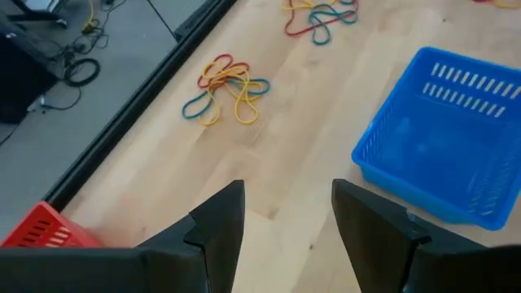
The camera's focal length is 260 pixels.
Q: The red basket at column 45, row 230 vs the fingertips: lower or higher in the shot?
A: Lower.
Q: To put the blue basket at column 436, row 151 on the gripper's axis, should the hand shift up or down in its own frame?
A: Down.
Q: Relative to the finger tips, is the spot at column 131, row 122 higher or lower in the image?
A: Higher.
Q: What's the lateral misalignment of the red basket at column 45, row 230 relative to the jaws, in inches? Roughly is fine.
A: Left: 10 in.
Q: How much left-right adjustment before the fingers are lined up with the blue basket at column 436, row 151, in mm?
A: Right: 168 mm.
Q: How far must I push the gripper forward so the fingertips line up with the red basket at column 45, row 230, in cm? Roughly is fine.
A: Approximately 14 cm.
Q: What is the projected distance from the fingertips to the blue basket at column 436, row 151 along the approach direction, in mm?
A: Approximately 156 mm.
